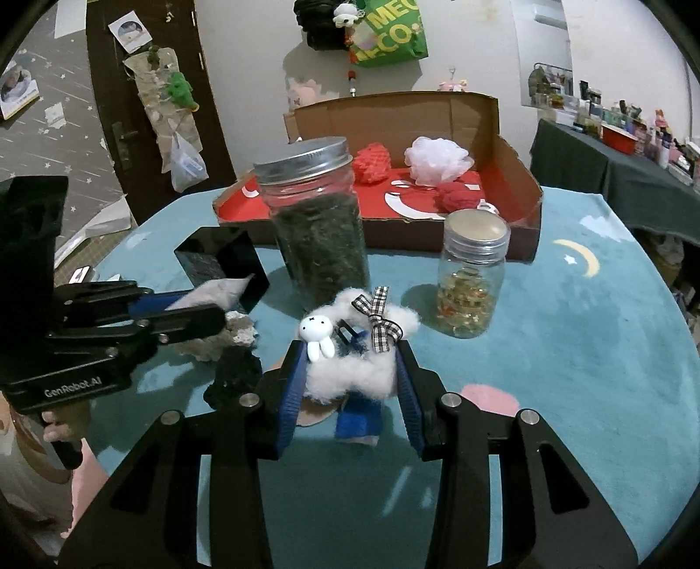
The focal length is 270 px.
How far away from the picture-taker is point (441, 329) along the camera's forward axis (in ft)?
0.585

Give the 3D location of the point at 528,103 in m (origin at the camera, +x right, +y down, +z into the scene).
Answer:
(0.829, -0.806, 0.826)

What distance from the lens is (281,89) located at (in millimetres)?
1171

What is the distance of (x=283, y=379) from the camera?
8.8 centimetres

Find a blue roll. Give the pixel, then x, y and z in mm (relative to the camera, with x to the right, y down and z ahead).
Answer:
(357, 420), at (5, 74, 128)

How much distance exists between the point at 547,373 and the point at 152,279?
17.11 inches

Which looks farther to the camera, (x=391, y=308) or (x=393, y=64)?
(x=393, y=64)

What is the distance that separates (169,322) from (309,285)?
89mm

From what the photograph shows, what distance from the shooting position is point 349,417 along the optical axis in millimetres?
132

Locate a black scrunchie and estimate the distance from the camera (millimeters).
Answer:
(234, 377), 137 millimeters

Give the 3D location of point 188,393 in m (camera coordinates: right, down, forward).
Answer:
(-0.119, 0.086, 0.164)

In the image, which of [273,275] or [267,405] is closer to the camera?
[267,405]

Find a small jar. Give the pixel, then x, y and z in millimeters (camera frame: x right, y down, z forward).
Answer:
(473, 280), at (71, 1, 142)

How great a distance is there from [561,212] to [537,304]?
20.6 cm

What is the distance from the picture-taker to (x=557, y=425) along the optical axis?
10.3 cm

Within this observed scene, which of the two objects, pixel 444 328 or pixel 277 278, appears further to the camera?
pixel 277 278

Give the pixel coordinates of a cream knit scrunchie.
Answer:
(223, 337)

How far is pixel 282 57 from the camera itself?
3.400 ft

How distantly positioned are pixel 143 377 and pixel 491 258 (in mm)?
280

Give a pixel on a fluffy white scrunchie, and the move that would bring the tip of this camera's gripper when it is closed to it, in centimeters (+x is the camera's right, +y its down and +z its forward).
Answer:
(350, 377), offset (0.0, 0.5, -2.0)

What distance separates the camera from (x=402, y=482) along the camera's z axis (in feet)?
0.349

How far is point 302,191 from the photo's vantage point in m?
0.129
